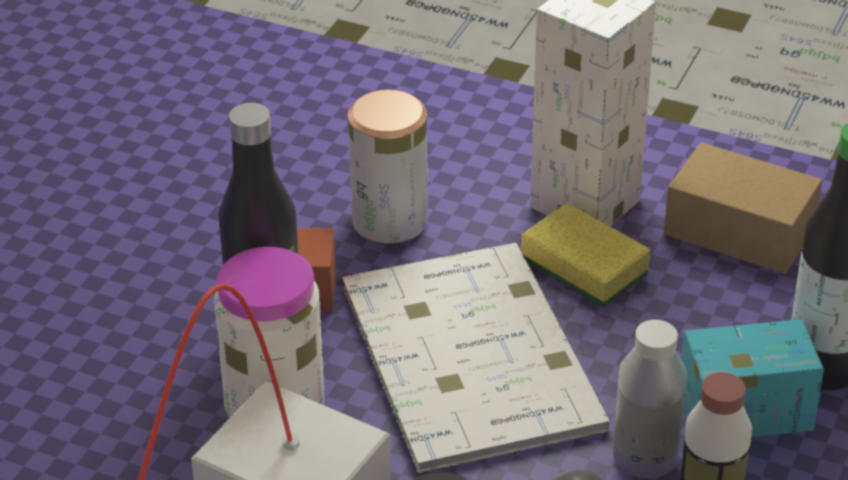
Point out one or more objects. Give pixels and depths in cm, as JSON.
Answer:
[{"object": "book", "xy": [472, 357], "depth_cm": 158.8}, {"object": "jar", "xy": [280, 321], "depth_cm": 146.3}]

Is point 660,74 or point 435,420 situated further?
point 660,74

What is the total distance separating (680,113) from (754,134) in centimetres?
12.1

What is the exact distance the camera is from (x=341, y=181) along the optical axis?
1785 millimetres

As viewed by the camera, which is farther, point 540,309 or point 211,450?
point 540,309

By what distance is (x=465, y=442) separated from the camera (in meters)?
1.514

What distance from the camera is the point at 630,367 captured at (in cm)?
145.1

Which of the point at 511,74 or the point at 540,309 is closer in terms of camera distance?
the point at 540,309

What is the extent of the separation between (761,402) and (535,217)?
1.040 ft

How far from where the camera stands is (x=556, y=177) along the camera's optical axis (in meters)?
1.711

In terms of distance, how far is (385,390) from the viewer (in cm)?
157.4

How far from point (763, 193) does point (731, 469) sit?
34.2 centimetres

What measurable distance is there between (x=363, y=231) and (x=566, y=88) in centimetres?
21.8

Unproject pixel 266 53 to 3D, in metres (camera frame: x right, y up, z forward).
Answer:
(-0.154, 0.183, 1.943)

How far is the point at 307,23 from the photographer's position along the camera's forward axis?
3271mm

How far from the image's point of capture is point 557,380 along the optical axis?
1.566 m

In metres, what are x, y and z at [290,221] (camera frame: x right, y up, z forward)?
(-0.102, 0.014, 1.520)

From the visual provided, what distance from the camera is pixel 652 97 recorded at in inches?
122.12
